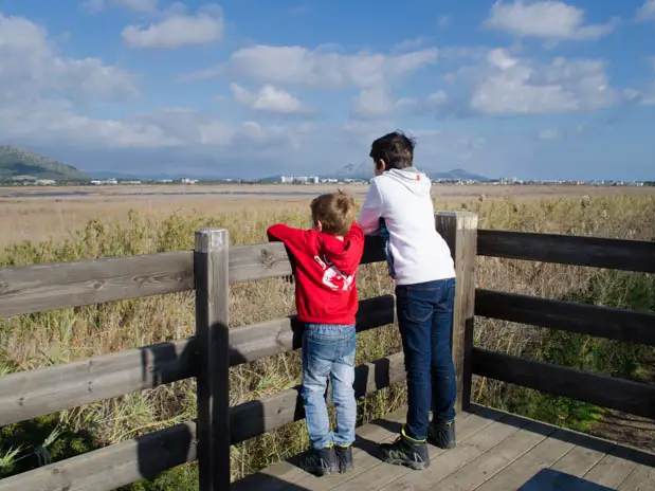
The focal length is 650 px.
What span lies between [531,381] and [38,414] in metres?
3.09

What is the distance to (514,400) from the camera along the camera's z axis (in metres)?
5.74

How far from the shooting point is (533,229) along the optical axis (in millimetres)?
12034

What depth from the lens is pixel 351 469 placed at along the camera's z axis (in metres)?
3.71

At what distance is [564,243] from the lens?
4.14 meters

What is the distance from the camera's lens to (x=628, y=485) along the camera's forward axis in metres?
3.56

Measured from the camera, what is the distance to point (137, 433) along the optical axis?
4.66 m

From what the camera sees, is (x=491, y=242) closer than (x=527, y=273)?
Yes

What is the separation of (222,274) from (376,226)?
3.23ft

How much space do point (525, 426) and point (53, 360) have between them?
345 centimetres

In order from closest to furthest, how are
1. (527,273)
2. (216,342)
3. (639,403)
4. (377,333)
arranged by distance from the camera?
(216,342) < (639,403) < (377,333) < (527,273)

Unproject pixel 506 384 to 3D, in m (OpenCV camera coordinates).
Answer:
(1.61, 1.26, 5.85)

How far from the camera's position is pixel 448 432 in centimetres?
401

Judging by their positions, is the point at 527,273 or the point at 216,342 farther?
the point at 527,273

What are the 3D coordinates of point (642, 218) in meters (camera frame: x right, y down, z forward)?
(7.40, -0.63, 15.17)

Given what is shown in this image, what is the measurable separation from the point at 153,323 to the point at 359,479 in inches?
136

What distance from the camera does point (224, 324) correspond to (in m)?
3.26

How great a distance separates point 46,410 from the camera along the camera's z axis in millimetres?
2690

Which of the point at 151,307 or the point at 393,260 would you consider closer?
the point at 393,260

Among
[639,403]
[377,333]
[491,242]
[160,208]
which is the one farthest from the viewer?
[160,208]

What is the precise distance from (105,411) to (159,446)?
188 centimetres

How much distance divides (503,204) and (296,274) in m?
12.6

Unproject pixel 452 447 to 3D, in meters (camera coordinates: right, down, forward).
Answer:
(0.78, 1.25, 4.03)
